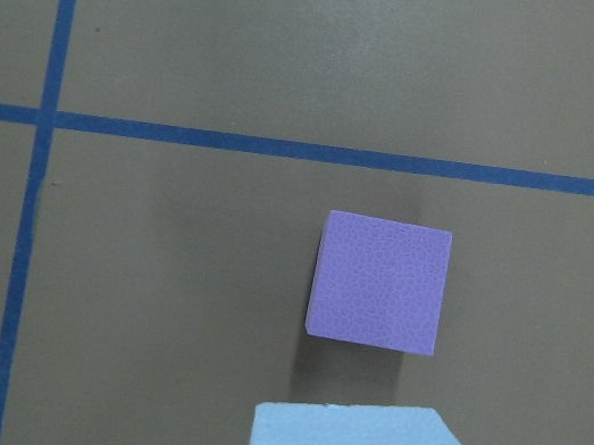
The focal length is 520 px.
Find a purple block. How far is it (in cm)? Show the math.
Pixel: (376, 295)
Edge pixels: (316, 271), (442, 294)
Size in the image = sqrt((442 - 316)**2 + (294 - 271)**2) = 128 px
True size ~ 6.1 cm
Depth = focal length * true size / size in the image = 520 * 6.1 / 128 = 24.8 cm
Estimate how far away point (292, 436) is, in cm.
13.2
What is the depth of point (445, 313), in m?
0.311
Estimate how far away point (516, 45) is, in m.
0.323
